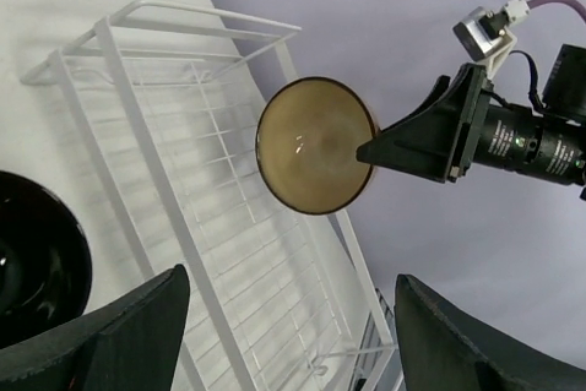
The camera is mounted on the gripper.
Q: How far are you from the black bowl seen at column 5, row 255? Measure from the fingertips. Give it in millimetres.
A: About 257 millimetres
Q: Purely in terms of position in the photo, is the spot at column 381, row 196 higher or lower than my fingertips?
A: Higher
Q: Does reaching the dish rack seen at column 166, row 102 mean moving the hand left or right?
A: Left
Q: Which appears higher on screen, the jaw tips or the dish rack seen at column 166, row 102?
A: The dish rack seen at column 166, row 102
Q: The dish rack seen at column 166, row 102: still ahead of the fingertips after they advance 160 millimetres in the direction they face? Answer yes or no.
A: Yes
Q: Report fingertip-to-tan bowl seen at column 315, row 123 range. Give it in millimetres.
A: About 358 millimetres
